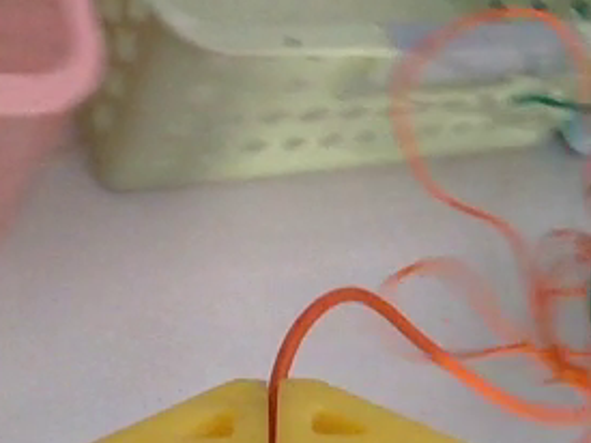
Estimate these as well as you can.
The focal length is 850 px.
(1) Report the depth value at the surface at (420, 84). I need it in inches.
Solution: 9.7 in
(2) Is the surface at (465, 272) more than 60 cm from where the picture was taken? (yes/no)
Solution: No
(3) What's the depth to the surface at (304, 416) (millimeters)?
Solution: 84 mm
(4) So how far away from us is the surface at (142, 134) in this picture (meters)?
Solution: 0.232 m
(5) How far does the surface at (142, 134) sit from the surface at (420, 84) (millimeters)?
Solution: 81 mm
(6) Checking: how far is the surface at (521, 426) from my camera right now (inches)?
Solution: 10.9 in
